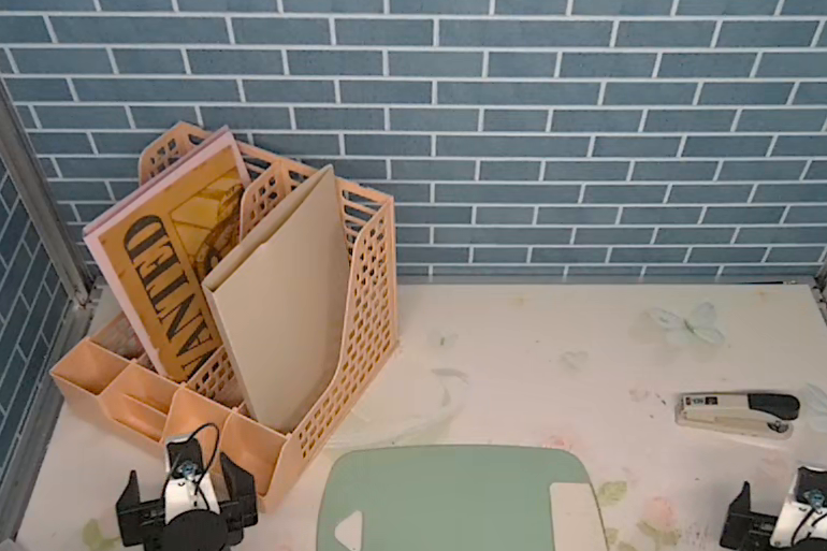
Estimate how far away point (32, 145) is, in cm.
108.1
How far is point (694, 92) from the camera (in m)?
1.03
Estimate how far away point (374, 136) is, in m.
1.07
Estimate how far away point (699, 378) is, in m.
1.13
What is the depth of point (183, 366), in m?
1.03
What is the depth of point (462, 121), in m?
1.06
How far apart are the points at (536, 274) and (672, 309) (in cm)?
21.7
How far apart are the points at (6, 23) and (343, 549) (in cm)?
75.0
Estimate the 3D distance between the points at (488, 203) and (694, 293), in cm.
36.2
